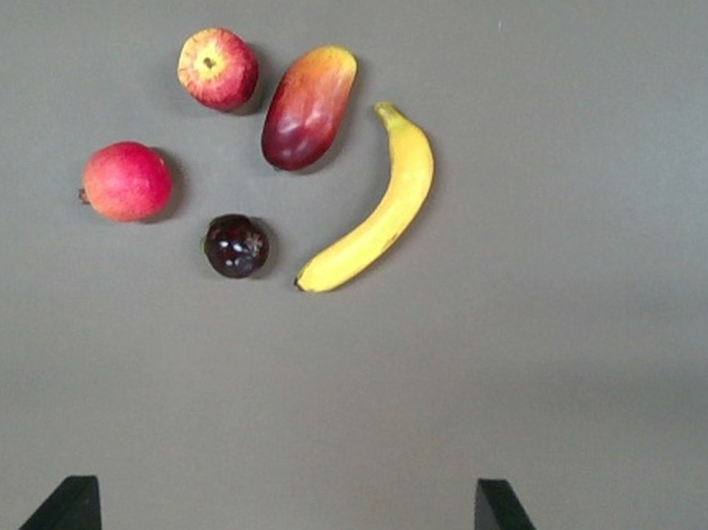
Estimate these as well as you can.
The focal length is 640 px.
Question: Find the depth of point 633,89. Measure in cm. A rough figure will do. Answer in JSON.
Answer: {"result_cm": 58}

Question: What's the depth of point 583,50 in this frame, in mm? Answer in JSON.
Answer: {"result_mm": 586}

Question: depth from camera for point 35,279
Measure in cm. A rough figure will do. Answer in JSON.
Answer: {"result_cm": 65}

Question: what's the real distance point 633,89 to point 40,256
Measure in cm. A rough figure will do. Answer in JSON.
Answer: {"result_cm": 60}

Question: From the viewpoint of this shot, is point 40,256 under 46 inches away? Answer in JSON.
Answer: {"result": true}

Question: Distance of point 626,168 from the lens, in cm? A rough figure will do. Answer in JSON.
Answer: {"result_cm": 59}

